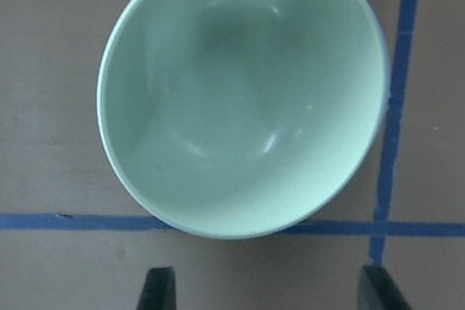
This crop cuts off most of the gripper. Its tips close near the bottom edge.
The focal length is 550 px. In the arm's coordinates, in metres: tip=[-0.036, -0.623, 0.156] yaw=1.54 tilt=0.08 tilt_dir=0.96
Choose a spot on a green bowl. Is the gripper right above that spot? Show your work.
Green bowl: pixel (244, 73)
Spot straight below the gripper: (229, 161)
Gap right in the picture ≈ 0.011 m
Gap up in the picture ≈ 0.048 m
Picture right, in the arm's axes = (cos(yaw), sin(yaw)) = (cos(1.54), sin(1.54)) = (0.031, 1.000)
Picture up, in the arm's axes = (-sin(yaw), cos(yaw)) = (-1.000, 0.031)
Move = gap right × picture right + gap up × picture up = 0.011 × (0.031, 1.000) + 0.048 × (-1.000, 0.031) = (-0.048, 0.012) m
New position = tip + move = (-0.036, -0.623) + (-0.048, 0.012) = (-0.084, -0.611) m
Distance to move = √((-0.048)² + 0.012²) = 0.049 m
Lined up (within 0.02 m)? 0.049 ≥ 0.02, so no
